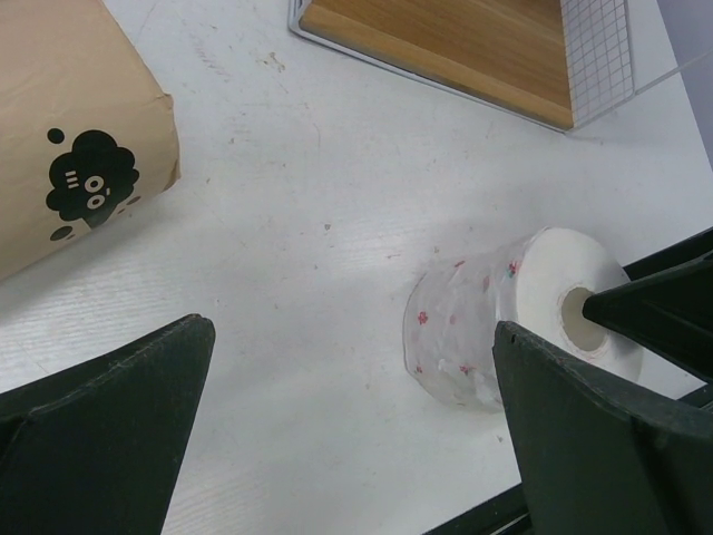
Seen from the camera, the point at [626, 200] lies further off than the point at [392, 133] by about 5.0 in.
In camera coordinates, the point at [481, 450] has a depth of 14.3 in.
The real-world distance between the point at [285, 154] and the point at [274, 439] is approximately 7.5 in.
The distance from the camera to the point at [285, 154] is 13.5 in.
